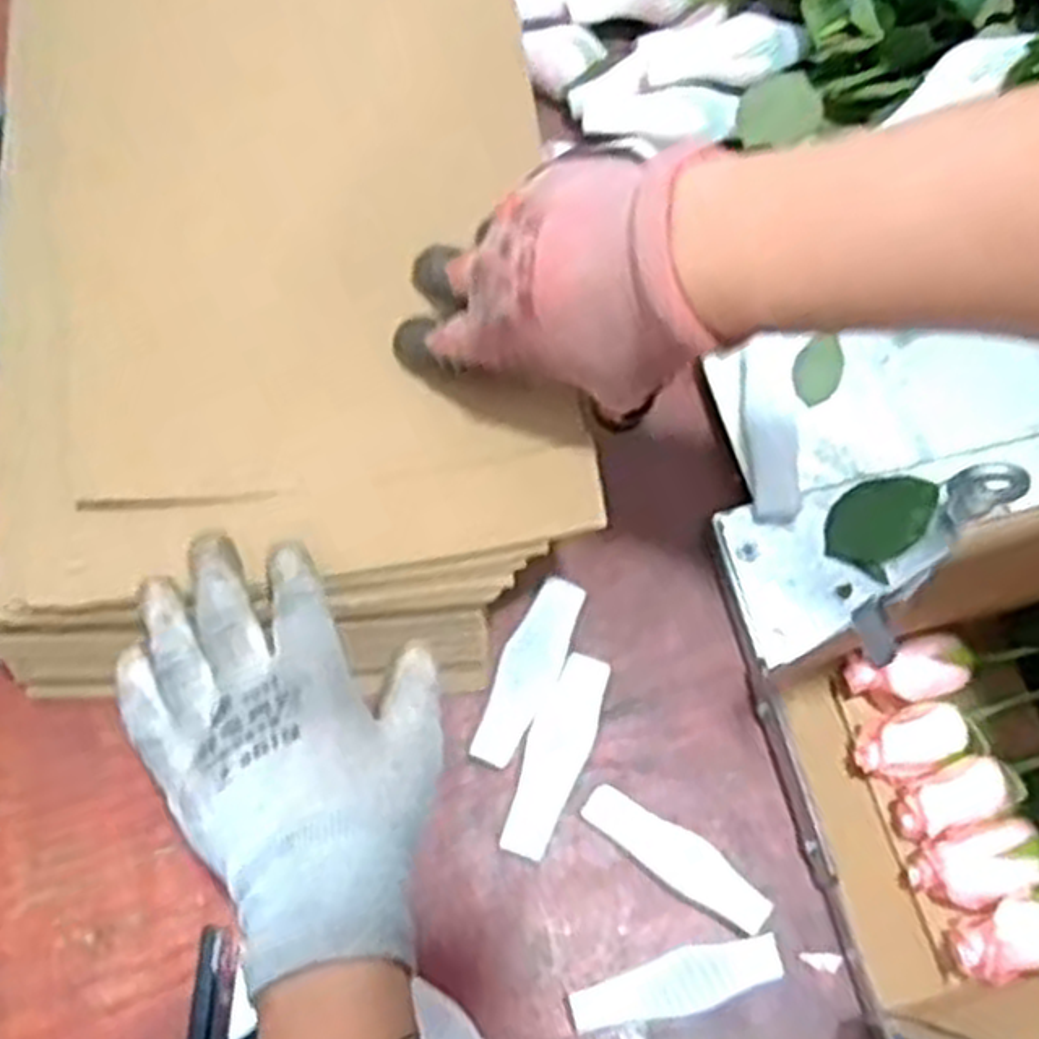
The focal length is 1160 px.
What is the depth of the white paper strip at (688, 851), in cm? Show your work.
Endpoints: (593, 790), (766, 929)
True span ≈ 9.6 cm
Span in pixels = sqrt((766 - 593)^2 + (929 - 790)^2) = 222 px
Depth = focal length * true span / span in pixels = 1160 * 9.6 / 222 = 50.2 cm
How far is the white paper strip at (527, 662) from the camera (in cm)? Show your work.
Endpoints: (567, 580), (487, 767)
True span ≈ 9.1 cm
Span in pixels = sqrt((567 - 487)^2 + (767 - 580)^2) = 203 px
Depth = focal length * true span / span in pixels = 1160 * 9.1 / 203 = 52.0 cm
